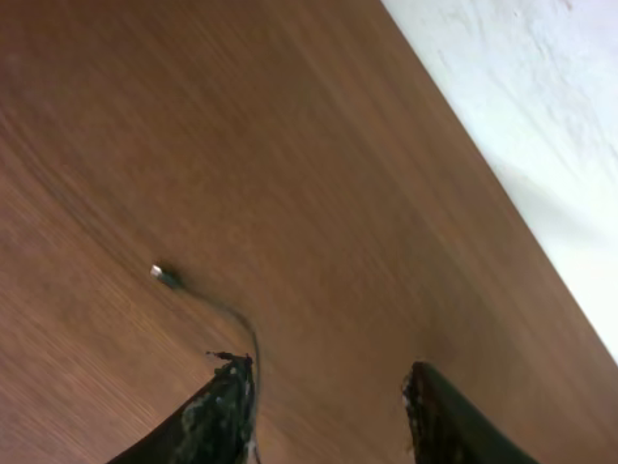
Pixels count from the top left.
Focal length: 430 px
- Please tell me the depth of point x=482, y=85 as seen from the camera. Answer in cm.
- Around 49.7 cm.
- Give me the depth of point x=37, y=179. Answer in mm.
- Around 319 mm.
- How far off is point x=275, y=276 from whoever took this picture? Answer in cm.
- Around 39.5 cm.
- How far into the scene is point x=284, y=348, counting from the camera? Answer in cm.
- Around 39.0 cm.
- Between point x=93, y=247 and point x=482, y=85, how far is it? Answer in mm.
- Around 449 mm.
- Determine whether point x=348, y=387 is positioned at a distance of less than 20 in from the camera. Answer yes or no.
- Yes.
